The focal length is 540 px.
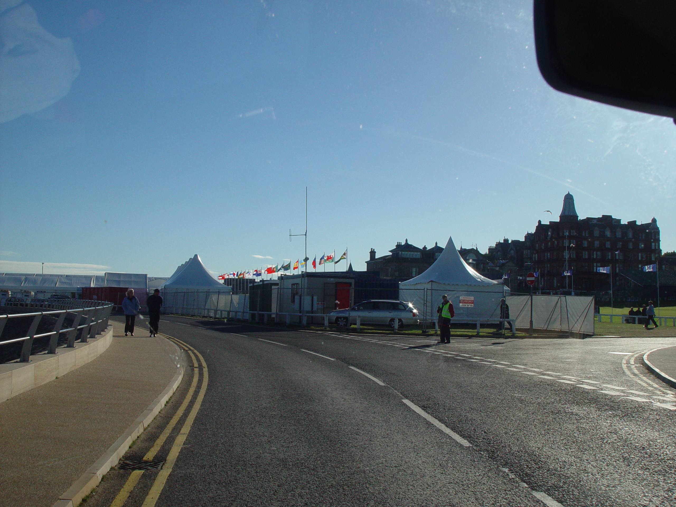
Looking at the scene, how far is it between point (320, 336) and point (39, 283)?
57.0 m

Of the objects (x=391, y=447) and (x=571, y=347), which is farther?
(x=571, y=347)

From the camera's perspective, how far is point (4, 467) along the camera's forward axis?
512 centimetres

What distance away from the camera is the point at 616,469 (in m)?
5.54

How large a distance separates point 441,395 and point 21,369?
22.8ft

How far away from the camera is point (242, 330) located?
91.7ft

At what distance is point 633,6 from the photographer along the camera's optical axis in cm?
175

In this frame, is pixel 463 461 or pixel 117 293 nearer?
pixel 463 461

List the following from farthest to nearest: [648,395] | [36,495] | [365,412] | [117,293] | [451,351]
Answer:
1. [117,293]
2. [451,351]
3. [648,395]
4. [365,412]
5. [36,495]

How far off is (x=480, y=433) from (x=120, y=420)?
4.68 m

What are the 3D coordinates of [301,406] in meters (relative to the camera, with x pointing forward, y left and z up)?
(8.65, 0.58, -2.44)

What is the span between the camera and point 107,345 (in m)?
16.7

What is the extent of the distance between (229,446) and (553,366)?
34.6ft

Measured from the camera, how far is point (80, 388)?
9461mm

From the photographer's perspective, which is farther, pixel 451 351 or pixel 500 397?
pixel 451 351

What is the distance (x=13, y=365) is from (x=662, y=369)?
45.9 ft

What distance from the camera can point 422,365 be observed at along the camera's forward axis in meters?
14.0

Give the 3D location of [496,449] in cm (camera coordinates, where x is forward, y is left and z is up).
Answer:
(620, -181, -224)

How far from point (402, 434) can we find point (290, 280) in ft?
88.3

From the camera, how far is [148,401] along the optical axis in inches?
334

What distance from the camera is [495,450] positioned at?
20.1 feet

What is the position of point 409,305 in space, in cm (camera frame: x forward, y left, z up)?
(2969, -393, -287)

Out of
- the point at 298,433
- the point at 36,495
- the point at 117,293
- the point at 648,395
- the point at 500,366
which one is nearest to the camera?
the point at 36,495
